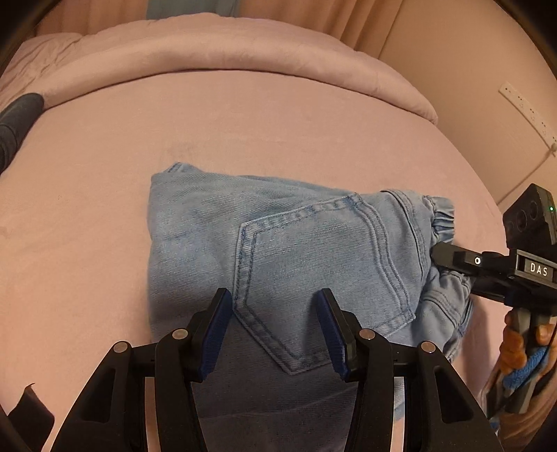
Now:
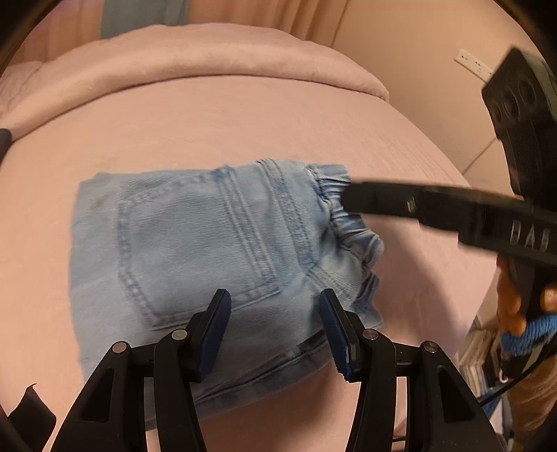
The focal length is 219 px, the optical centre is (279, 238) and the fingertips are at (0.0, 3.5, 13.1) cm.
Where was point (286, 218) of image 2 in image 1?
[418, 250]
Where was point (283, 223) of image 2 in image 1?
[416, 255]
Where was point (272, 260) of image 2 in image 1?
[408, 291]
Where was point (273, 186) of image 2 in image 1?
[408, 218]
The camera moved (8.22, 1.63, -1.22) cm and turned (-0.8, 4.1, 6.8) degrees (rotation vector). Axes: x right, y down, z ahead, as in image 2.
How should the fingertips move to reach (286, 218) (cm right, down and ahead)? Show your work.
Same point in image 1: (418, 250)
Lens distortion: too large to triangulate
Estimated depth ≈ 13.1 cm
Right of the camera = (x − centre x) × depth / focal length = (286 − 279) × 13.1 / 219 = 0.4 cm
Down from the camera = (y − centre y) × depth / focal length = (218 − 238) × 13.1 / 219 = -1.2 cm
From the fingertips = (right, down, depth) − fingertips = (0.4, -1.2, 13.1) − (0.0, 3.5, 13.1) = (0.4, -4.7, 0.0) cm
Between the fingers? no
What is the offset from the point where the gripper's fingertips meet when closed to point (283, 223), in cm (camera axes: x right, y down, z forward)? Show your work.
Same point in image 1: (416, 255)
Lens distortion: too large to triangulate
Estimated depth ≈ 13.0 cm
Right of the camera = (x − centre x) × depth / focal length = (283 − 279) × 13.0 / 219 = 0.2 cm
Down from the camera = (y − centre y) × depth / focal length = (223 − 238) × 13.0 / 219 = -0.9 cm
From the fingertips = (right, down, depth) − fingertips = (0.2, -0.9, 13.0) − (0.0, 3.5, 13.1) = (0.2, -4.4, -0.1) cm
Between the fingers? no
